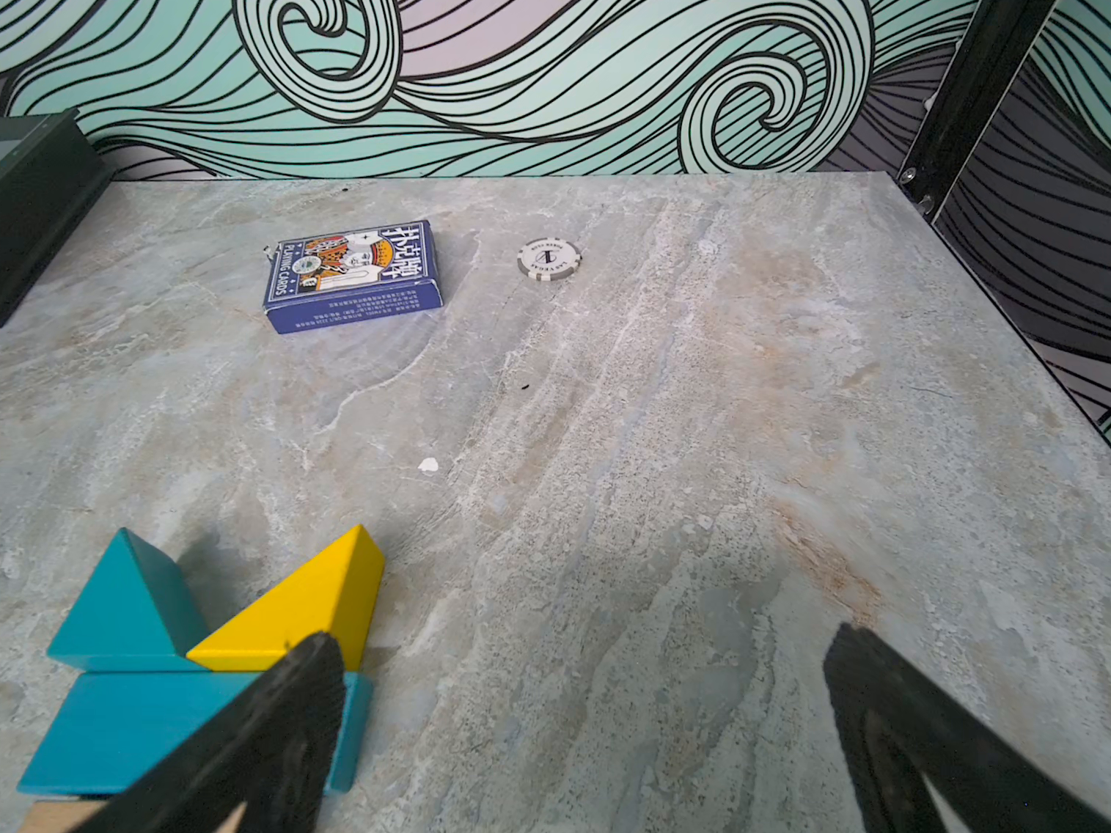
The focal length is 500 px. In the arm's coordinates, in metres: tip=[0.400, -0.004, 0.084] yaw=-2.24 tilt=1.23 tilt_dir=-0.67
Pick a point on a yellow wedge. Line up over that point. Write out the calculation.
Yellow wedge: at (309, 603)
Spot straight below the gripper: (577, 781)
Gap right in the image ≈ -0.087 m
Gap up in the image ≈ 0.039 m
Image right, in the arm's axes = (cos(yaw), sin(yaw)) = (cos(-2.24), sin(-2.24)) = (-0.620, -0.784)
Image up, in the arm's axes = (-sin(yaw), cos(yaw)) = (0.784, -0.620)
Move = gap right * image right + gap up * image up = -0.087 * (-0.620, -0.784) + 0.039 * (0.784, -0.620) = (0.085, 0.044) m
New position = tip + move = (0.400, -0.004) + (0.085, 0.044) = (0.485, 0.040) m
Length of the move = sqrt(0.085^2 + 0.044^2) = 0.096 m
Lined up already (within 0.02 m)? 0.096 >= 0.02, so no
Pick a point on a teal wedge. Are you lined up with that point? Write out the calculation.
Teal wedge: at (122, 603)
Spot straight below the gripper: (577, 781)
Gap right in the image ≈ -0.145 m
Gap up in the image ≈ 0.038 m
Image right, in the arm's axes = (cos(yaw), sin(yaw)) = (cos(-2.24), sin(-2.24)) = (-0.620, -0.784)
Image up, in the arm's axes = (-sin(yaw), cos(yaw)) = (0.784, -0.620)
Move = gap right * image right + gap up * image up = -0.145 * (-0.620, -0.784) + 0.038 * (0.784, -0.620) = (0.120, 0.090) m
New position = tip + move = (0.400, -0.004) + (0.120, 0.090) = (0.520, 0.086) m
Length of the move = sqrt(0.120^2 + 0.090^2) = 0.150 m
Lined up (within 0.02 m)? 0.150 >= 0.02, so no
